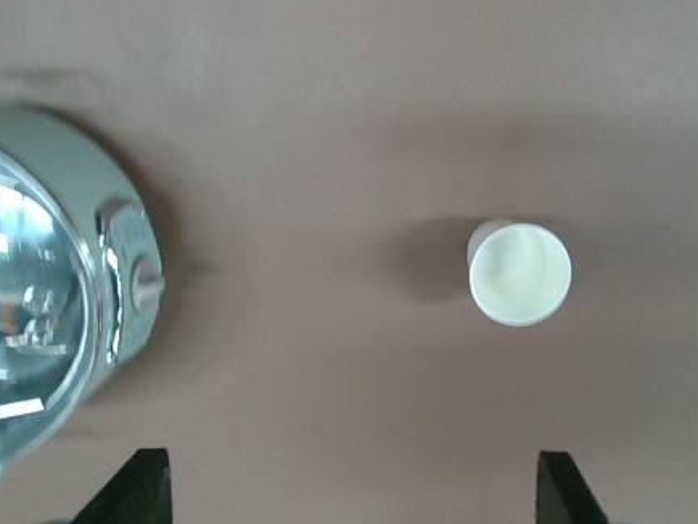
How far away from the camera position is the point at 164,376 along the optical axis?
57.6 cm

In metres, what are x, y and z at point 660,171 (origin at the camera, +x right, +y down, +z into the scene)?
(0.271, -0.079, 0.521)

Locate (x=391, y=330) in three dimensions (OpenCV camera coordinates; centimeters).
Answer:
(3.9, 6.1, 56.2)

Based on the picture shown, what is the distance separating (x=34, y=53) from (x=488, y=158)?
1.232 ft

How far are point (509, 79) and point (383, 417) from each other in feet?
1.057

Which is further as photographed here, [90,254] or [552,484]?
[90,254]

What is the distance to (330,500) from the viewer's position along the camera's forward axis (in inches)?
23.93

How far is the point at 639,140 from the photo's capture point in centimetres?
51.5

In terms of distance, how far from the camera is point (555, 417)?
1.910 feet

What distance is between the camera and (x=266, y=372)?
574 millimetres

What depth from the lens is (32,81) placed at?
512 mm

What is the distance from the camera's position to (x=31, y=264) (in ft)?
1.624

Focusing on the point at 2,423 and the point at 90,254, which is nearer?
the point at 90,254

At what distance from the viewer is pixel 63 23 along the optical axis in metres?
0.500

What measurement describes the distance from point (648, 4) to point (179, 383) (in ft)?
1.704

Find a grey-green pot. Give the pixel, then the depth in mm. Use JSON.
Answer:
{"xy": [114, 259], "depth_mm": 430}

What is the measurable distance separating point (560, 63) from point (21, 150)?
40.5 centimetres

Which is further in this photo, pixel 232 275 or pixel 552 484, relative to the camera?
pixel 232 275
